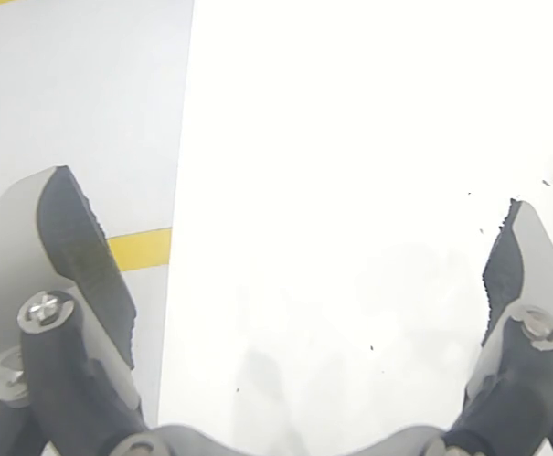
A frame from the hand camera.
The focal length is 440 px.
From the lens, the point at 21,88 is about 166 centimetres away.
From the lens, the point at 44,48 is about 176 centimetres away.
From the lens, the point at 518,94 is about 26 centimetres away.
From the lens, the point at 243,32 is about 35 centimetres away.
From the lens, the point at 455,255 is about 23 centimetres away.
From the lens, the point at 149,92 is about 145 centimetres away.
